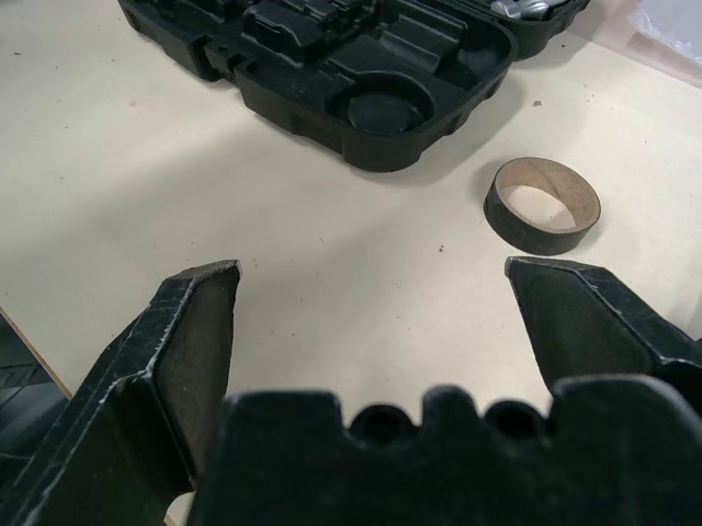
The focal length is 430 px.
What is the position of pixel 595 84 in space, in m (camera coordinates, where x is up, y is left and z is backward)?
(0.117, -0.164, -0.284)

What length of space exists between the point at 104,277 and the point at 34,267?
0.105 feet

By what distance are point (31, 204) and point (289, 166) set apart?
125mm

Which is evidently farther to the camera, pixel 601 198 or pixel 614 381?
pixel 601 198

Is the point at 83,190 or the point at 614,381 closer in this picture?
the point at 614,381

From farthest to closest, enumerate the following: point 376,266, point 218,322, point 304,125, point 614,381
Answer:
point 304,125 → point 376,266 → point 218,322 → point 614,381

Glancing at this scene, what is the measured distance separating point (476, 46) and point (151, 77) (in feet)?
0.658

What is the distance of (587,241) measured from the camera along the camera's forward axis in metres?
0.211

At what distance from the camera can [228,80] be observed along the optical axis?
0.260 meters

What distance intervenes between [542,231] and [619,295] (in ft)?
0.454

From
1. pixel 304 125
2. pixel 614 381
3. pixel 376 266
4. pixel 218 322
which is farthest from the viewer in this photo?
pixel 304 125

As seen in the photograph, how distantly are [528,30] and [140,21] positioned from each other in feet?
0.805

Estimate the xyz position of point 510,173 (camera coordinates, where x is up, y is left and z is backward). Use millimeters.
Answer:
(46, -86, -226)

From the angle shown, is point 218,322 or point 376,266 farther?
point 376,266

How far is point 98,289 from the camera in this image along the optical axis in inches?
7.14

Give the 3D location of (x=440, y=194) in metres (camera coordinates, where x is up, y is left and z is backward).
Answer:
(0.034, -0.048, -0.224)

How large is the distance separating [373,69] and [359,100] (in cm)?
2.0

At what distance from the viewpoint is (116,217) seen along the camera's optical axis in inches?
7.96

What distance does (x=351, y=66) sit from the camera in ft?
0.807

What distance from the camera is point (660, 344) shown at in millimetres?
60

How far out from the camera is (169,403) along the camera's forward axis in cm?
6.0

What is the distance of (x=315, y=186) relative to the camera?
221mm

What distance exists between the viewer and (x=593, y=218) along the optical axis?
202 mm
